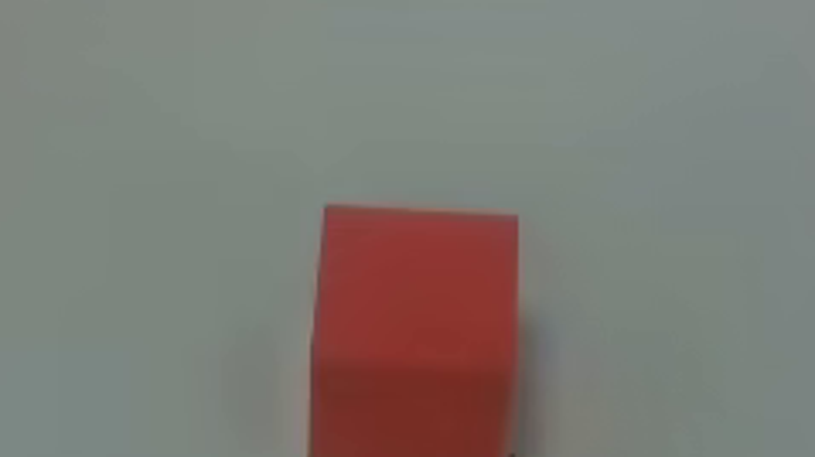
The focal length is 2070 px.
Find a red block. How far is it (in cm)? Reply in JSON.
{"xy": [414, 322], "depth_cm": 41.2}
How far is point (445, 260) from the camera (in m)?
0.42
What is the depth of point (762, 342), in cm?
46.5
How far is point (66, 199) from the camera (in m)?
0.48
